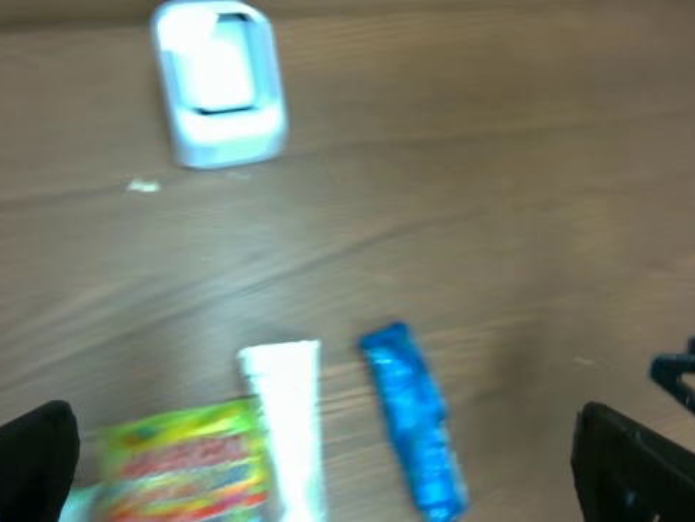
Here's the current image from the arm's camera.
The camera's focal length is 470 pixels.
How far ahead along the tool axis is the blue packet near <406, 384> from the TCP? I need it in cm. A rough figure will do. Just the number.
28
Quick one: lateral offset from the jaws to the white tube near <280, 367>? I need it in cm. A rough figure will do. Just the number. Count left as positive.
3
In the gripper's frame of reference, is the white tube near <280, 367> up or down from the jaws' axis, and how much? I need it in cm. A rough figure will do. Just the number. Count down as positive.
19
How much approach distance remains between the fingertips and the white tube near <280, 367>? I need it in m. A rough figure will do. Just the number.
0.26
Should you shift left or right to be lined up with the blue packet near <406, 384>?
right
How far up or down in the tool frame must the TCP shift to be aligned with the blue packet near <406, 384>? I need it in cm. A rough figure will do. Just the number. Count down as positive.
23
